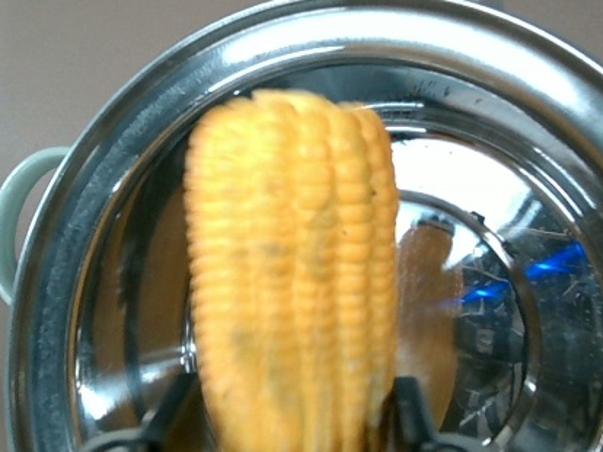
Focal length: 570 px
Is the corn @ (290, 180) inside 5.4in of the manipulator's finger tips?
yes
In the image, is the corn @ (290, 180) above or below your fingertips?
above
